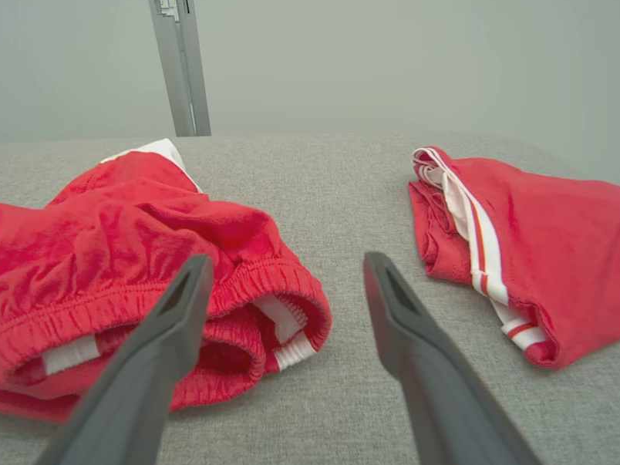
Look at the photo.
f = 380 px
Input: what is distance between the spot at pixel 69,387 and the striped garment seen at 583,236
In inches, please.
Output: 11.5 in
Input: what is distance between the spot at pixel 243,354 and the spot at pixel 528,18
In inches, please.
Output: 29.1 in
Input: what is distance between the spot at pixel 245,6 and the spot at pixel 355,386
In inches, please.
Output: 23.8 in
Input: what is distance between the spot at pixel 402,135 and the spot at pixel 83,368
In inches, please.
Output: 14.8 in
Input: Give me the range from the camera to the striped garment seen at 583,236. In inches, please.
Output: 9.9 in
